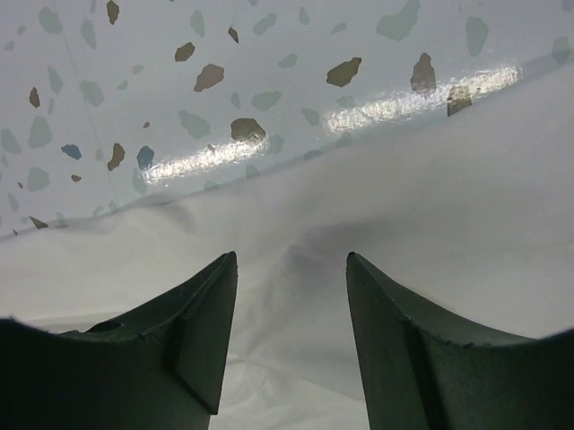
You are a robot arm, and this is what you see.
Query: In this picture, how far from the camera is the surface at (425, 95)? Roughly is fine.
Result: Approx. 18 centimetres.
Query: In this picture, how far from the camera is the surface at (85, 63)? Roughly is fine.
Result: Approx. 22 centimetres.
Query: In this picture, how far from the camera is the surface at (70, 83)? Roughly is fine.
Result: Approx. 22 centimetres.
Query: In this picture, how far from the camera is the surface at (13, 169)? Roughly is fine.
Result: Approx. 25 centimetres.
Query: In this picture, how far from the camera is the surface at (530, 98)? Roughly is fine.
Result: Approx. 16 centimetres.
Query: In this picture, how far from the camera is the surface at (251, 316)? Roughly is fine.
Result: Approx. 19 centimetres.
